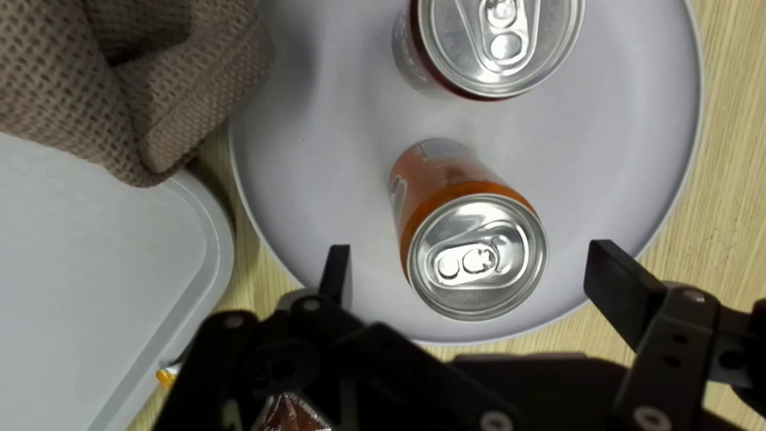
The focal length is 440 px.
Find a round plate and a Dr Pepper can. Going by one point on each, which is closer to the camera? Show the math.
Round plate: at (335, 218), depth ~ 26.4 cm
Dr Pepper can: at (499, 48), depth ~ 14.2 cm
Comparison: 14.2 < 26.4
Closer: Dr Pepper can
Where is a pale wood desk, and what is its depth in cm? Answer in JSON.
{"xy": [733, 150], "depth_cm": 27.1}
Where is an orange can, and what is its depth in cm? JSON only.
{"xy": [464, 230], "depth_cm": 16.3}
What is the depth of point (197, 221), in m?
0.259
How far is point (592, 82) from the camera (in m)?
0.250
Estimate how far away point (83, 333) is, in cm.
27.6
